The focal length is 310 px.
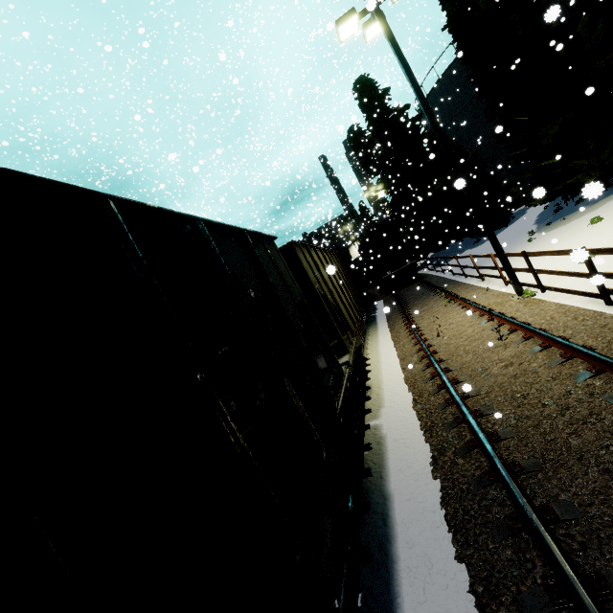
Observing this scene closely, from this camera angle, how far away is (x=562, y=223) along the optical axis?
13.4 meters

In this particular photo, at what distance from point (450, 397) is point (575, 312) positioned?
3.75m

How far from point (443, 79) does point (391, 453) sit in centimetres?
2919

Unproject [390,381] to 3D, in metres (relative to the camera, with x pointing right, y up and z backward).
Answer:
(2.26, -2.03, -8.26)

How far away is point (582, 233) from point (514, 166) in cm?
1526

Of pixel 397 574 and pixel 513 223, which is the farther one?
pixel 513 223

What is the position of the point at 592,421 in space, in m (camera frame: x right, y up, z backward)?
(3.59, -1.45, -3.85)

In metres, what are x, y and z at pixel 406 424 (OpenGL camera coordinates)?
(1.95, -2.31, -5.97)

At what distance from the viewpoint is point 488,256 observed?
11852mm

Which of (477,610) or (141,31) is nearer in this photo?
(477,610)

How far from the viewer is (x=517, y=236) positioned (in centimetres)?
1678

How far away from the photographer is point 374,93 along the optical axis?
24938mm

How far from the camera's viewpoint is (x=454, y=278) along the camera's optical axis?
1822 cm

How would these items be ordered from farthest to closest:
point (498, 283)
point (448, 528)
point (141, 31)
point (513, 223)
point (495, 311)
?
1. point (513, 223)
2. point (498, 283)
3. point (495, 311)
4. point (141, 31)
5. point (448, 528)

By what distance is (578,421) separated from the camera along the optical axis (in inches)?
156

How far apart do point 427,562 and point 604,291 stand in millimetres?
6637

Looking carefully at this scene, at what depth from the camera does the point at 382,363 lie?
9922 millimetres

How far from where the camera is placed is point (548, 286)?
28.5 ft

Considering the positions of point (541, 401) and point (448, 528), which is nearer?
point (448, 528)

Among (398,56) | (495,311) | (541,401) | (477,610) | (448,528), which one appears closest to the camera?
(477,610)

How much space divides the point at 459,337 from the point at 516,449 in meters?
5.02

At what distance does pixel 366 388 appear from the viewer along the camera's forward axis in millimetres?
8398

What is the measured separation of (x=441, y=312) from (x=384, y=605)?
34.3 ft
